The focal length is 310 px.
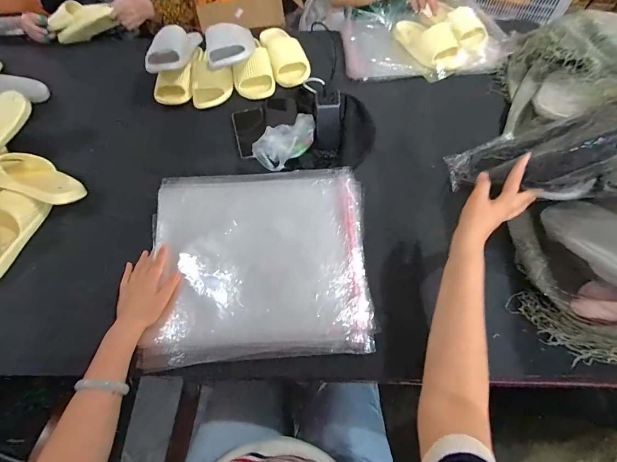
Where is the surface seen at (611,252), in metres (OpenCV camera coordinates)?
(0.433, 0.030, 0.450)

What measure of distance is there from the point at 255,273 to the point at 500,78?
79.6 cm

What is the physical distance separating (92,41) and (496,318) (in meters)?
1.466

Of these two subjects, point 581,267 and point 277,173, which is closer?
point 581,267

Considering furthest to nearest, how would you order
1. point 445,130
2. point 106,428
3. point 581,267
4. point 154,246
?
point 445,130, point 154,246, point 581,267, point 106,428

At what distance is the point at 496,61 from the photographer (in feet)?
2.731

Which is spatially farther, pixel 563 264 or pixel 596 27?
pixel 596 27

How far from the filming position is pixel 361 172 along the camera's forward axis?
0.765 meters

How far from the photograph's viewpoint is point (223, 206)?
61.0 centimetres

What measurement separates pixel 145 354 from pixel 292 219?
0.337 metres

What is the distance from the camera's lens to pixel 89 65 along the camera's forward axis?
1087 mm

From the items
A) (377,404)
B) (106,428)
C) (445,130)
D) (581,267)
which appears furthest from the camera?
(445,130)

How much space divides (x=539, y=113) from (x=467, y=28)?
13.77 inches

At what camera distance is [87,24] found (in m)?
0.988

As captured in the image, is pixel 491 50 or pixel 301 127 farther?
pixel 491 50

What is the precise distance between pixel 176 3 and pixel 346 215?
108.1cm

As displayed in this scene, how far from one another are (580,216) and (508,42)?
1.867ft

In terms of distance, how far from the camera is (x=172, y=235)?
600 mm

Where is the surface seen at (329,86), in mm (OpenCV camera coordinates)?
(57, -403, 875)

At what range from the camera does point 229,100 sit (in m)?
0.854

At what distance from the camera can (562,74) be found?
2.362ft

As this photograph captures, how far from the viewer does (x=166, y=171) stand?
2.715 feet

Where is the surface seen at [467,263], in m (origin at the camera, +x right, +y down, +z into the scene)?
(0.224, 0.045, 0.443)
